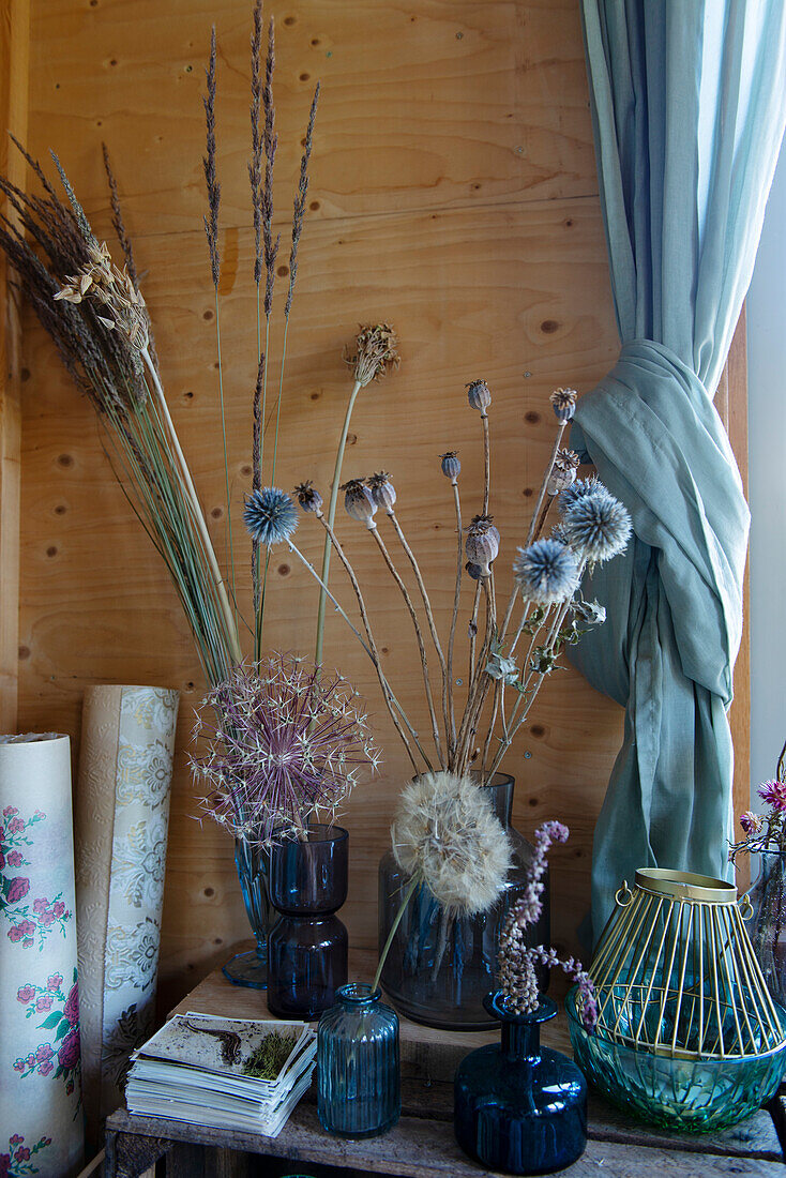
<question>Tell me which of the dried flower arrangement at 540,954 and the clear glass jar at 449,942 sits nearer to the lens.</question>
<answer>The dried flower arrangement is nearer the lens.</answer>
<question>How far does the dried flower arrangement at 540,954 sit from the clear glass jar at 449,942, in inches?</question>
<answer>Around 5.7 in, point to point.</answer>
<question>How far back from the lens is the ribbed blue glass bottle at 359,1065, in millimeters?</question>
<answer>801 mm from the camera.</answer>
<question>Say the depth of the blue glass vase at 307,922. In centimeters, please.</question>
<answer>Looks like 94.0 cm.</answer>
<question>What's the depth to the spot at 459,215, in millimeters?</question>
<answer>About 1087 mm from the camera.</answer>
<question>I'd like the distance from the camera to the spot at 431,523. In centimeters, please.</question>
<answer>Roughly 107.5 cm from the viewpoint.</answer>
